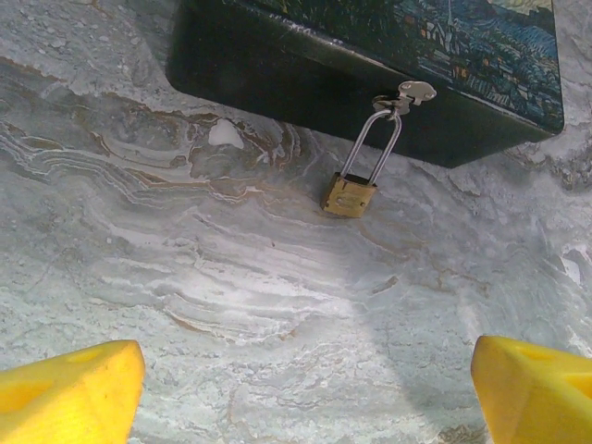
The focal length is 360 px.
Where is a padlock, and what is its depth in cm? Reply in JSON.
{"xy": [350, 195], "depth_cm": 23.1}
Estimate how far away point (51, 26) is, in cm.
18.8
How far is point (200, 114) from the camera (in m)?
0.217
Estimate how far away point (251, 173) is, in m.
0.225
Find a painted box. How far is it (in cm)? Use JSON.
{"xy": [277, 68], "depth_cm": 18.2}
